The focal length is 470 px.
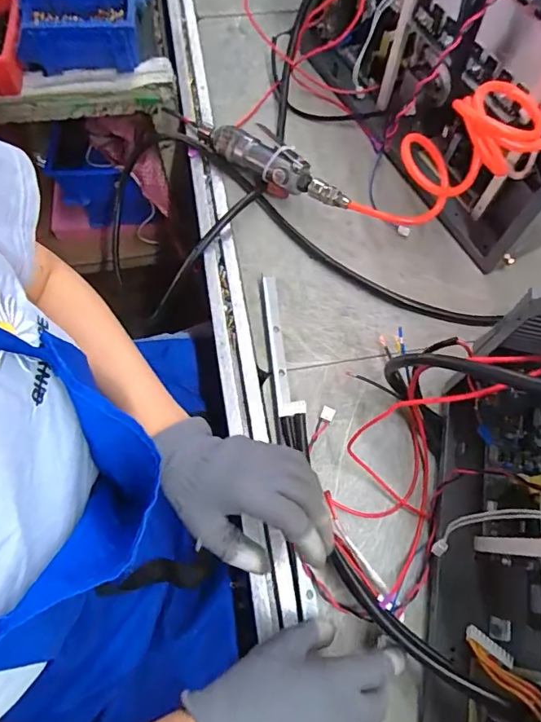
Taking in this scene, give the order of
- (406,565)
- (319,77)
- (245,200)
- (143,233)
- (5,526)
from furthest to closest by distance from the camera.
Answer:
(143,233), (319,77), (245,200), (406,565), (5,526)

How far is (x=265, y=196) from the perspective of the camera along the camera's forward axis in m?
0.603

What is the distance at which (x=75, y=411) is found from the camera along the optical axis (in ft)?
1.019

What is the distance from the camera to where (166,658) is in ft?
1.589

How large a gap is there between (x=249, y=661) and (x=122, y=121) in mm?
822

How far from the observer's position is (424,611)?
0.437m

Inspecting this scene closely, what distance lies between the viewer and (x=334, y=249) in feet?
1.922

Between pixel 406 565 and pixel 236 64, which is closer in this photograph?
pixel 406 565

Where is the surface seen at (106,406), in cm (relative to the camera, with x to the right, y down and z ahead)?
(-10.4, 2.9, 30.3)

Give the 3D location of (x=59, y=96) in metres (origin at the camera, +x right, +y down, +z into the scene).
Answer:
(-0.284, -0.355, 0.629)

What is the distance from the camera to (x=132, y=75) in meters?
0.637

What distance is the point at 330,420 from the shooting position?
50.1 cm

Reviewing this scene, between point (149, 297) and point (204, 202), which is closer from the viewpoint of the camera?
point (204, 202)

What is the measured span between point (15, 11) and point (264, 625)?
32.00 inches

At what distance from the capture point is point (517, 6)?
1.410 feet

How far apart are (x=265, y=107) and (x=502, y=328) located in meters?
0.488

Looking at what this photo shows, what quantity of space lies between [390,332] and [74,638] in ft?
1.415

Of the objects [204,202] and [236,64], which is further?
[236,64]

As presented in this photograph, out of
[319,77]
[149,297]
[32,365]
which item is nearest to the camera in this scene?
[32,365]

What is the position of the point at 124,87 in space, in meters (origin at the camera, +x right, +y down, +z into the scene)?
(-0.197, -0.368, 0.629)

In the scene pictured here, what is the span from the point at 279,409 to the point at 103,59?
0.536 metres

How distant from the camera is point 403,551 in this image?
0.467 metres

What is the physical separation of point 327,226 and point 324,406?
23.9 cm
